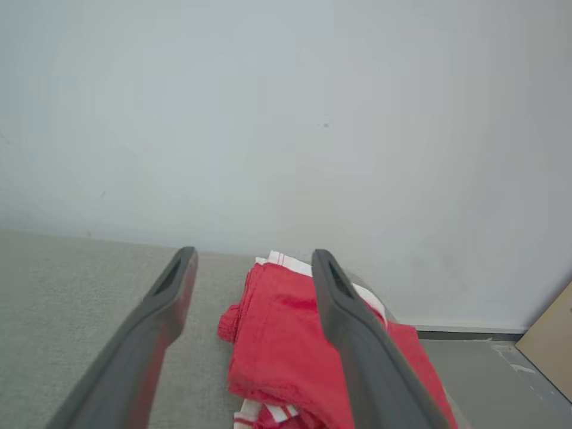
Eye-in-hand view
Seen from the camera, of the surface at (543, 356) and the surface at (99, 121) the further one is the surface at (543, 356).
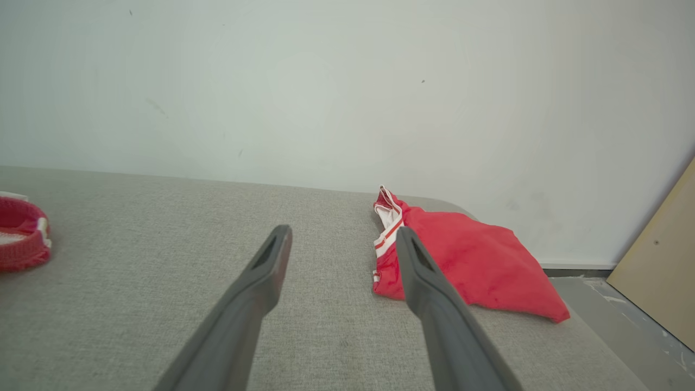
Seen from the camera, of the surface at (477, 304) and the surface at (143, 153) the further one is the surface at (143, 153).
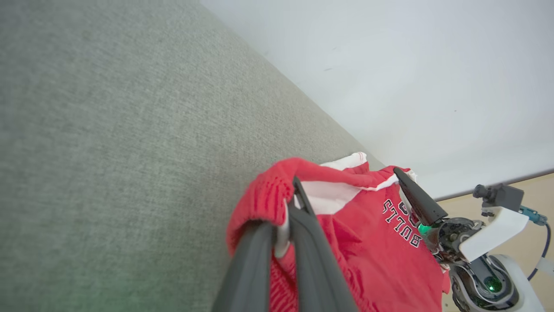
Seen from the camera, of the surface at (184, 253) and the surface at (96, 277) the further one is the surface at (184, 253).
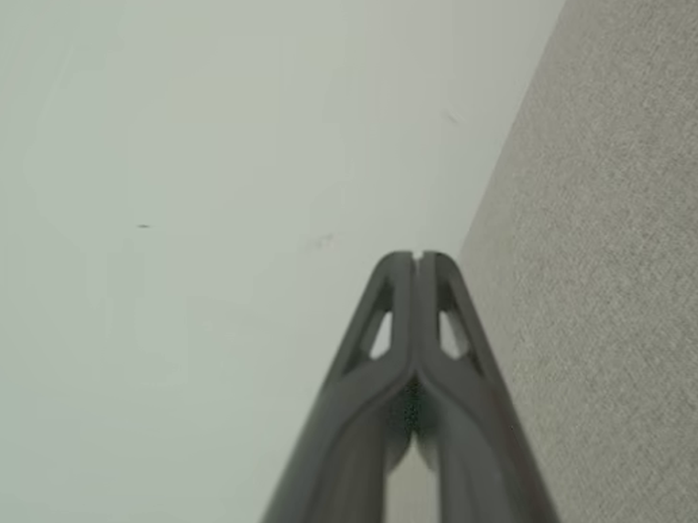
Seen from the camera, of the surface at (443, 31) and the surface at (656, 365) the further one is the surface at (443, 31).
